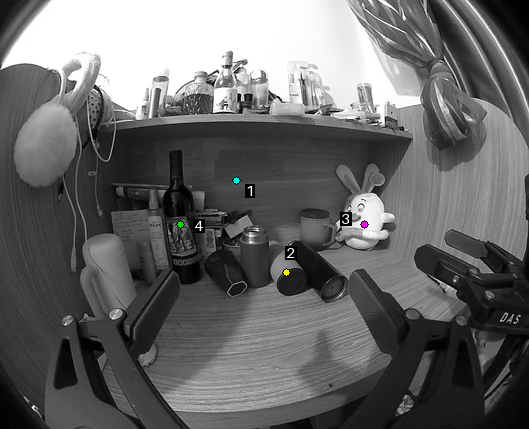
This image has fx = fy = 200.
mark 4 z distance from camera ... 39 cm
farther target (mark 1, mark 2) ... mark 1
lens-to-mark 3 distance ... 55 cm
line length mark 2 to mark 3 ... 31 cm
